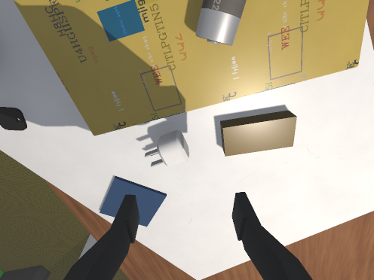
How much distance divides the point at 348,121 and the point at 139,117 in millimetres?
209

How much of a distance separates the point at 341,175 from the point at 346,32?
0.169 m

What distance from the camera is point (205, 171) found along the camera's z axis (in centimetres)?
22.6

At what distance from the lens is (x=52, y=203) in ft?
4.404

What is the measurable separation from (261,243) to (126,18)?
165 mm

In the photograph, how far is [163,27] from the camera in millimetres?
138

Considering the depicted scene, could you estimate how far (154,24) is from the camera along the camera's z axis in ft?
0.451

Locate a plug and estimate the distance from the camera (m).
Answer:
(170, 150), 0.176 m

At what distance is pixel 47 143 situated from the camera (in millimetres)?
204

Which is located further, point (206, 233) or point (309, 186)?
point (206, 233)

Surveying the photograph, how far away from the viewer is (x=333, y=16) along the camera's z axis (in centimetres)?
13.6

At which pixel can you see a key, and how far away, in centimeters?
[4,118], 18.7 centimeters

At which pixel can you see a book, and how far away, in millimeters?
(151, 22), 137 millimeters

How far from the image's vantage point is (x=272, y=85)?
0.524 feet

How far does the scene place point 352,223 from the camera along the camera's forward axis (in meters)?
0.278

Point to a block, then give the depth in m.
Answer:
(258, 132), 0.183 m

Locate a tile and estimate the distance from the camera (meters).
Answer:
[144, 196], 0.239 meters

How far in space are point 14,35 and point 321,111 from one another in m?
0.280

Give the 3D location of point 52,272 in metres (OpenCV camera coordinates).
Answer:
(-1.240, 1.225, 1.776)

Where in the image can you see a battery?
(224, 0)

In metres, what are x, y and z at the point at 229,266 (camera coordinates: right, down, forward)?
(0.074, 0.221, 0.330)
